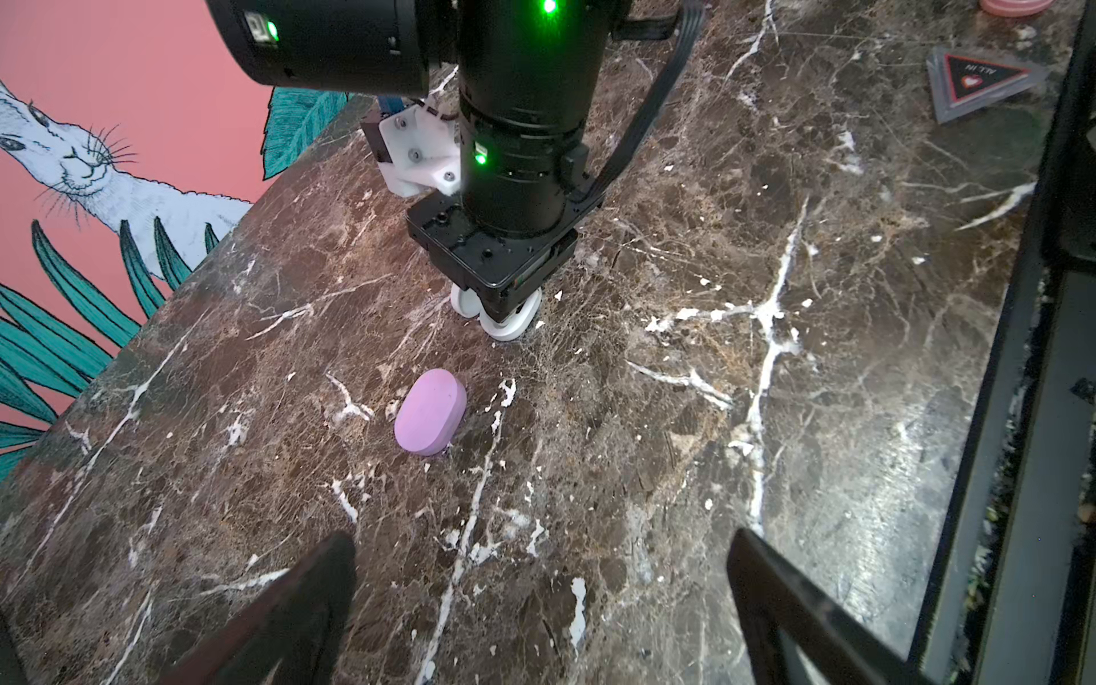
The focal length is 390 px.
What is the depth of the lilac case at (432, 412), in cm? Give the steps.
Real span ≈ 4.4 cm
Edges: (405, 399), (457, 425)
Span in pixels = √((457 − 405)² + (425 − 399)²) = 58 px
Depth = focal length × real span ÷ span in pixels = 390 × 4.4 ÷ 58 = 29.6 cm
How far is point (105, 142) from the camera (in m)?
0.41
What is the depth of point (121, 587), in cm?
31.6
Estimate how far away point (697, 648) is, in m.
0.20
